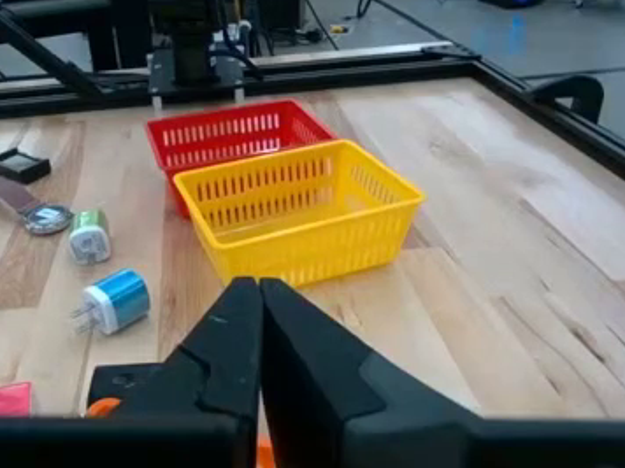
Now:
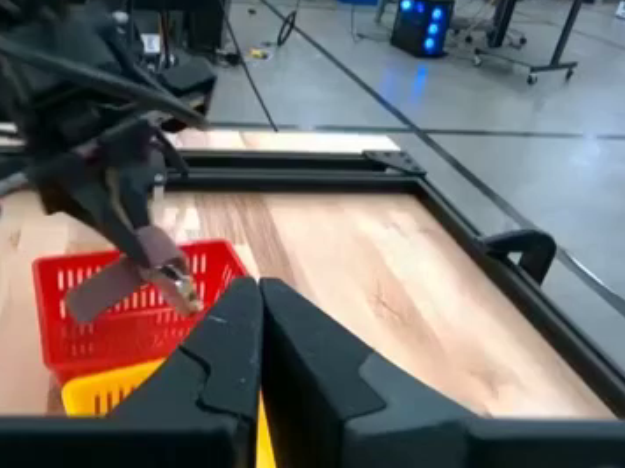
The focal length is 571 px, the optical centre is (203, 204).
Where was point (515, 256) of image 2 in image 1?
[565, 101]
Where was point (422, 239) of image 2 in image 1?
[477, 105]
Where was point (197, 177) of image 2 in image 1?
[271, 81]
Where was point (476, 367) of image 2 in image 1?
[518, 175]
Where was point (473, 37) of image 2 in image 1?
out of view
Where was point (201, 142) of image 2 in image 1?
[273, 61]
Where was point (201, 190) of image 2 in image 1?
[276, 92]
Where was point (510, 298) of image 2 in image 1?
[557, 132]
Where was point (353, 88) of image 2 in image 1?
hidden
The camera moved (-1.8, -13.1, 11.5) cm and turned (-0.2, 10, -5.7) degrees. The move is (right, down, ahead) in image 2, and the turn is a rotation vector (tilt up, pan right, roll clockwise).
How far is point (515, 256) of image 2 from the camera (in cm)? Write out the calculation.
Same point in image 1: (565, 101)
Lens distortion: small
With the camera's turn undone = (565, 101) rotated by (0.2, -10, 5.7) degrees = (446, 137)
Shift in y = 137 - 256 = -119 px
Pixels from centre = 137 - 204 = -67 px
Depth = (focal length * move down - pixels from centre * move ahead) / shift = (571 * (-13.1) - (-67) * 11.5) / (-119) = (-7480.1 - (-770.5)) / (-119) = -6709.6 / (-119) = 56.4 cm
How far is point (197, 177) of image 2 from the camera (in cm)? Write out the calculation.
Same point in image 1: (271, 81)
Lens distortion: small
With the camera's turn undone = (271, 81) rotated by (0.2, -10, 5.7) degrees = (183, 82)
Shift in y = 82 - 177 = -95 px
Pixels from centre = 82 - 204 = -122 px
Depth = (focal length * move down - pixels from centre * move ahead) / shift = (571 * (-13.1) - (-122) * 11.5) / (-95) = (-7480.1 - (-1403)) / (-95) = -6077.1 / (-95) = 64.0 cm
